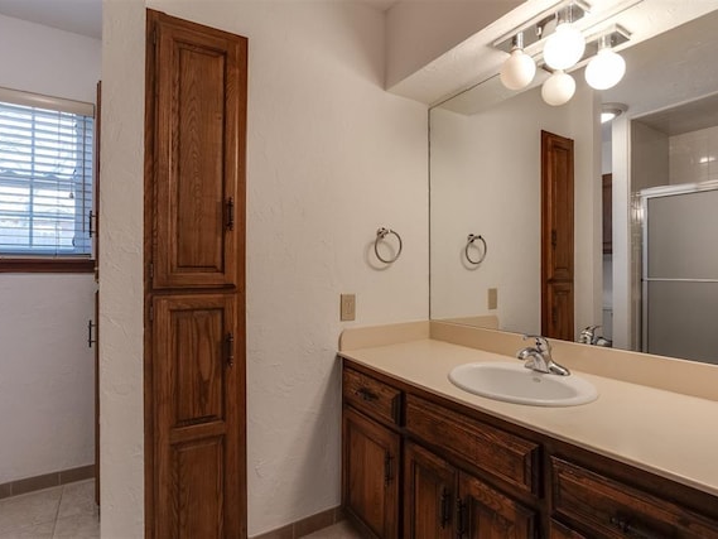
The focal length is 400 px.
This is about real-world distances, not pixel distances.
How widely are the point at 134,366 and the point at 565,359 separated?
163 cm

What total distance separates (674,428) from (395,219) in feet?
4.54

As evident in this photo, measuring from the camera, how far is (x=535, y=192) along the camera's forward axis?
1791mm

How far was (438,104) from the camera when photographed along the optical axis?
2.12 m

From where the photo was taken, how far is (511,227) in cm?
190

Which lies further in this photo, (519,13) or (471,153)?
(471,153)

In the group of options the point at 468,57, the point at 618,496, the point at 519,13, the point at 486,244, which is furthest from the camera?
the point at 486,244

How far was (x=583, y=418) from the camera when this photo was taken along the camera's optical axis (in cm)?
104

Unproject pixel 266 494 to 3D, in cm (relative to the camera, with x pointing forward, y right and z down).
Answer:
(170, -40, 97)

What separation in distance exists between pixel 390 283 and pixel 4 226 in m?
2.09

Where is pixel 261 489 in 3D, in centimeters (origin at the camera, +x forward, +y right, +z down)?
(168, -41, 94)

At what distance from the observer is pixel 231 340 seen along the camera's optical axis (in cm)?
158

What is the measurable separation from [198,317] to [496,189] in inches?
59.2

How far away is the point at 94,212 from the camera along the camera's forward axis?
2246 millimetres

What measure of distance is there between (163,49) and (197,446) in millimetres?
1492

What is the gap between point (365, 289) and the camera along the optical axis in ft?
6.41

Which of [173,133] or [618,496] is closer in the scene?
[618,496]

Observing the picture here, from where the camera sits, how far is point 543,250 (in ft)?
5.68

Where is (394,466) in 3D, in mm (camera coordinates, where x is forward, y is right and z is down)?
(1512, 134, 751)

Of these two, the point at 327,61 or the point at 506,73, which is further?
the point at 327,61

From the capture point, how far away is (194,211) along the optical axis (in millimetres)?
1510

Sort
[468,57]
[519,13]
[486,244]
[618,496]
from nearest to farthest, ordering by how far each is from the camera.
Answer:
[618,496] < [519,13] < [468,57] < [486,244]

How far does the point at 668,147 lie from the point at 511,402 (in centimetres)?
98
